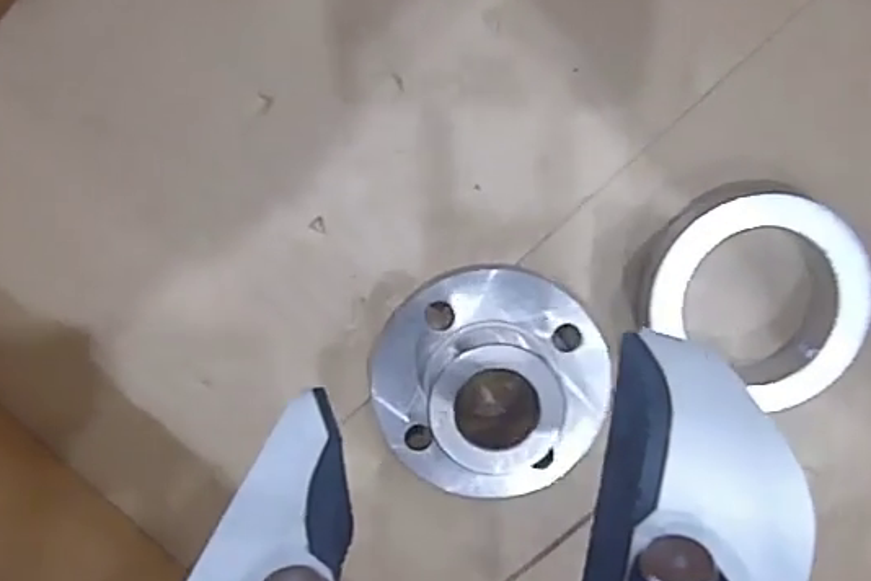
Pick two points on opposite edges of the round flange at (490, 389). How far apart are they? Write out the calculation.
Physical size ≈ 5.5 cm
Endpoints: (490, 266), (490, 496)
Apparent size = 496 - 266 = 230 px
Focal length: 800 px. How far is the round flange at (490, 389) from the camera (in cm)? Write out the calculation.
Distance = focal length × physical size / apparent size = 800 × 5.5 / 230 = 19.1 cm
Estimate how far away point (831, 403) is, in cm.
20.0
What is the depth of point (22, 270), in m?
0.19
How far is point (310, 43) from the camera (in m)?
0.18
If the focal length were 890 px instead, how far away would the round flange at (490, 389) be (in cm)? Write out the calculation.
Distance = focal length × physical size / apparent size = 890 × 5.5 / 230 = 21.3 cm
